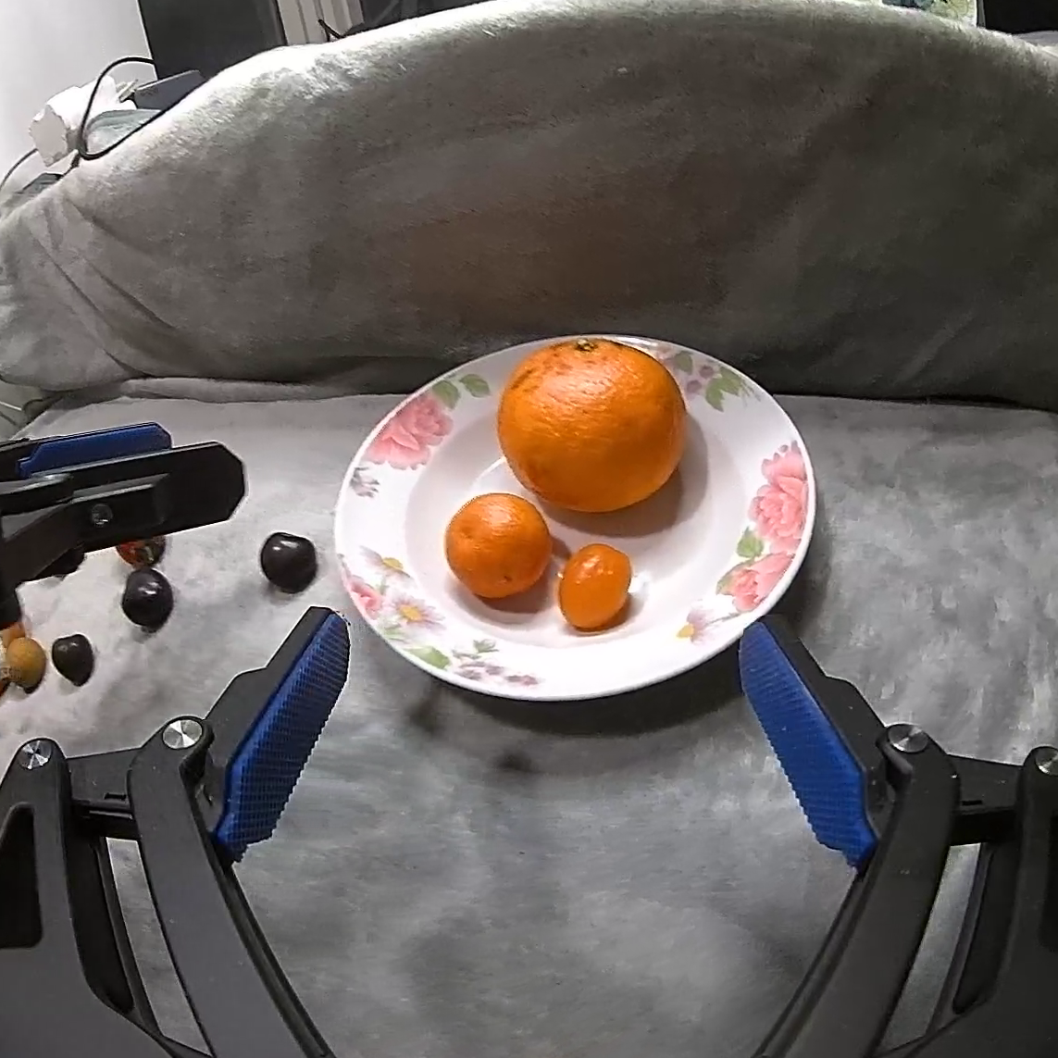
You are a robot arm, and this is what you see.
Measured in real life, the longer item of the large orange at (590, 422) and the small orange fruit at (497, 539) is the large orange.
Carrying the large orange at (590, 422) to the grey plush cushion at (841, 196) means a horizontal move to the right in the frame.
If the robot picked up the grey plush cushion at (841, 196), it would carry it to the small orange fruit at (497, 539) by moving it to the left in the frame.
In image terms, the vertical direction the small orange fruit at (497, 539) must move to reach the grey plush cushion at (841, 196) is up.
